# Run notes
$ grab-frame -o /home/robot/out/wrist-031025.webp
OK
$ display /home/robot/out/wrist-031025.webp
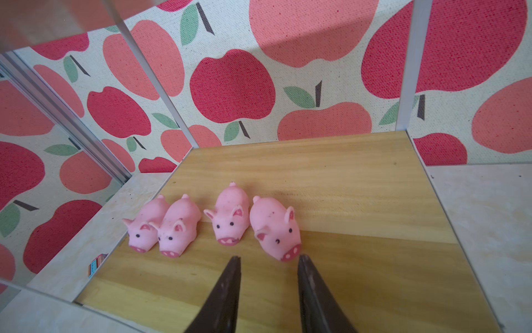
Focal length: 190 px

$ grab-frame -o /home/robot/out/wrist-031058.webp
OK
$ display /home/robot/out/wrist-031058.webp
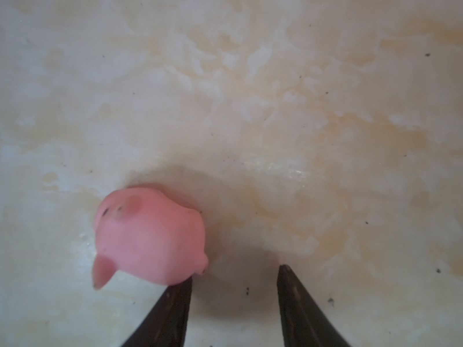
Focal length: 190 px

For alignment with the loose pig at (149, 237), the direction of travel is left.
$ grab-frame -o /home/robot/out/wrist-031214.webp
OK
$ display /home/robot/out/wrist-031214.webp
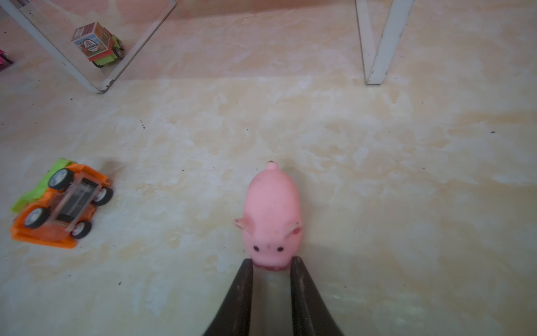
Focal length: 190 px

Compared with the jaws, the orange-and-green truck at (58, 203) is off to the left.
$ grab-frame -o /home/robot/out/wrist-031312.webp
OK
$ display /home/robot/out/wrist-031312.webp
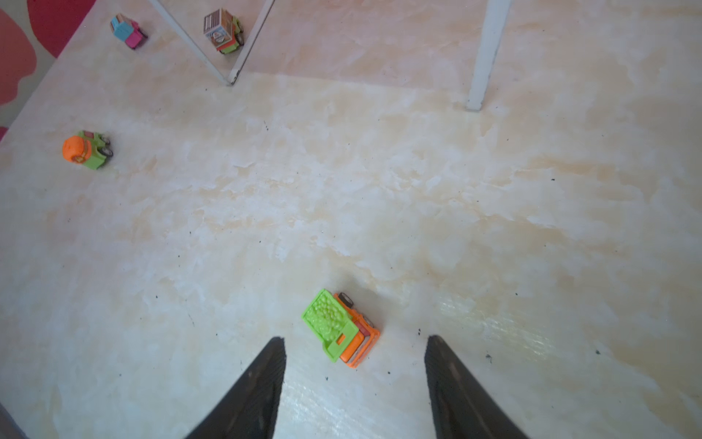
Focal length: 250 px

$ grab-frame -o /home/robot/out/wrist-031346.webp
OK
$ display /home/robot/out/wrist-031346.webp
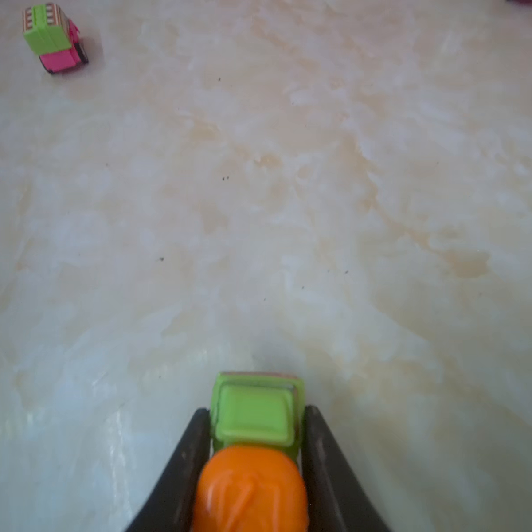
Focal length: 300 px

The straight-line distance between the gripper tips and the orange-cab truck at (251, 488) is 3.2 centimeters.
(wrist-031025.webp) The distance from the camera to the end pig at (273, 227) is 13.0 centimeters.
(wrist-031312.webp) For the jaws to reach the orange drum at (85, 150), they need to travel 32.7 centimeters to the left, 1.2 centimeters up and 24.0 centimeters forward.
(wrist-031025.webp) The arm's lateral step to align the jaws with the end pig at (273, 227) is 0.5 centimeters to the right.
